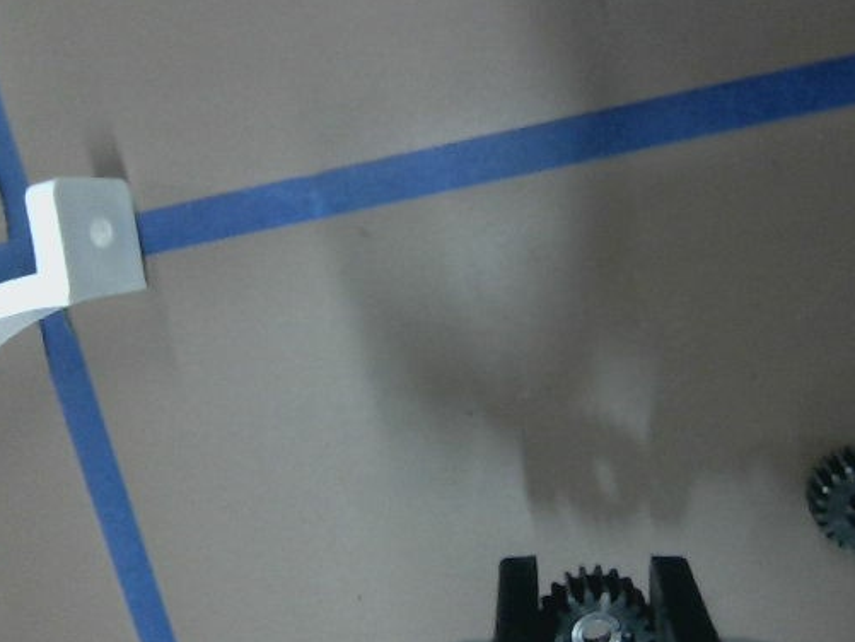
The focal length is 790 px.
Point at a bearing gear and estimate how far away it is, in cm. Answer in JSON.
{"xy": [598, 622], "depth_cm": 13.8}
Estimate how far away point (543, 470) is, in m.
0.187
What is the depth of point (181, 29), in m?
0.170
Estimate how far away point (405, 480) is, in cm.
19.0
